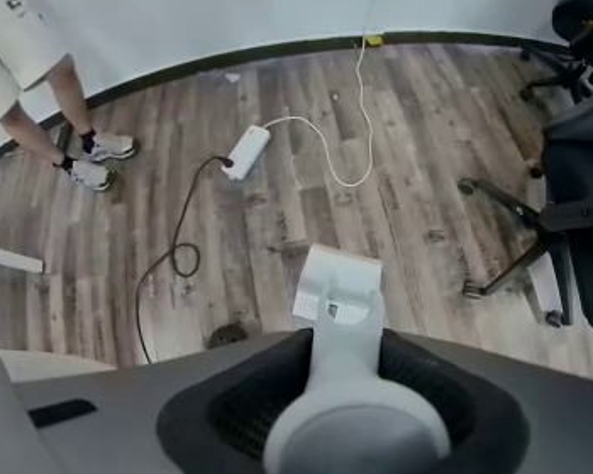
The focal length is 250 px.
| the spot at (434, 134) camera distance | 86.8 centimeters |
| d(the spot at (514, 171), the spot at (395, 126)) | 54.5 centimeters |
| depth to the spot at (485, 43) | 91.6 centimeters |
